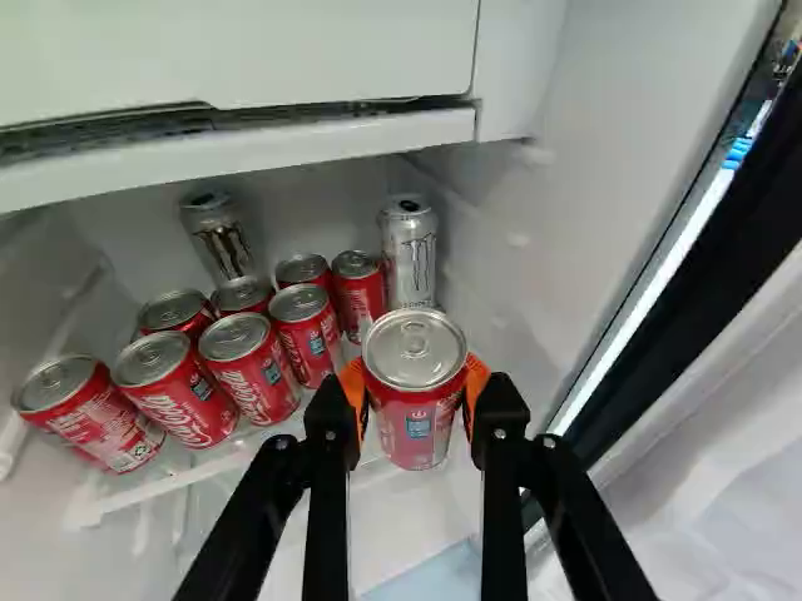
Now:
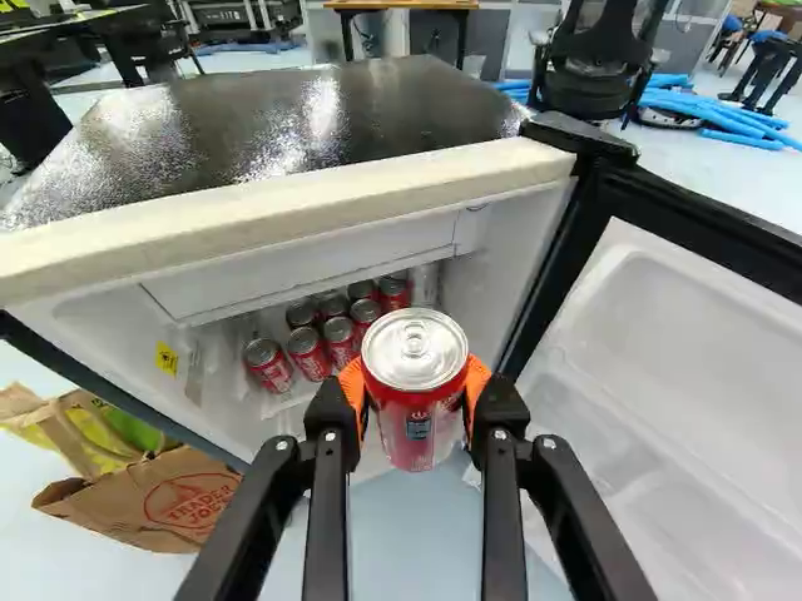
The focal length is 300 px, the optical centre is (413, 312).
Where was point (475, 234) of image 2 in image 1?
[524, 80]
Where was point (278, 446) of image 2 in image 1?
on the gripper
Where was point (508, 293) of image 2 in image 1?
[615, 213]
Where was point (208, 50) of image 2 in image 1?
hidden
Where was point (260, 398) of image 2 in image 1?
[69, 485]
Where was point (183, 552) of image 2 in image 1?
out of view
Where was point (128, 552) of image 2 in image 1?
out of view
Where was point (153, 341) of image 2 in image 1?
out of view
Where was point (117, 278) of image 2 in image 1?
out of view
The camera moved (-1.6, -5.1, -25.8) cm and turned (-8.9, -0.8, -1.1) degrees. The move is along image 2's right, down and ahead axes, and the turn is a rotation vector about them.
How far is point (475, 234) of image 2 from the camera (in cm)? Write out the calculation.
Same point in image 1: (524, 80)
Lens distortion: small
Without the rotation = (524, 80) rotated by (8.9, 0.8, 1.1) degrees = (552, -4)
Shift in y = -4 − 234 = -238 px
Pixels from centre = -4 − 312 = -316 px
Depth = (focal length × move down − pixels from centre × move ahead) / shift = (300 × (-5.1) − (-316) × (-25.8)) / (-238) = (-1530 − 8152.8) / (-238) = -9682.8 / (-238) = 40.7 cm
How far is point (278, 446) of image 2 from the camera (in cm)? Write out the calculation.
Same point in image 1: it moves with the camera, so can't triangulate
Depth by eye ≈ 12.1 cm
